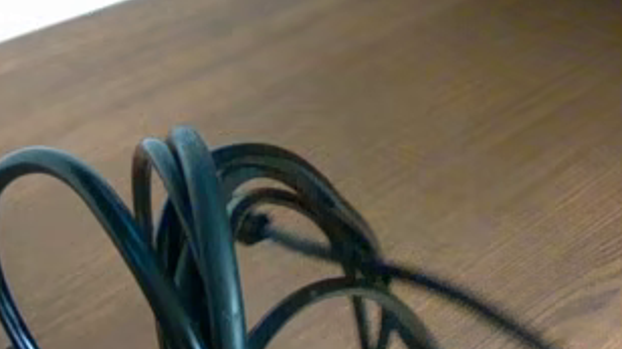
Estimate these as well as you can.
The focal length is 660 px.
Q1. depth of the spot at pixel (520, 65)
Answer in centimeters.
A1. 60.3 centimeters

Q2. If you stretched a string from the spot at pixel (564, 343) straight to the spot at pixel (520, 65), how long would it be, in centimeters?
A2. 27.7 centimeters

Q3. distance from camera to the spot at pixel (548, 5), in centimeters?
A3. 68.5 centimeters

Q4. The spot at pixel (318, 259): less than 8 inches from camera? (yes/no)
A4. No

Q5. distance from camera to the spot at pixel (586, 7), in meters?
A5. 0.697 meters

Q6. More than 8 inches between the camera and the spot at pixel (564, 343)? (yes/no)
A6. Yes

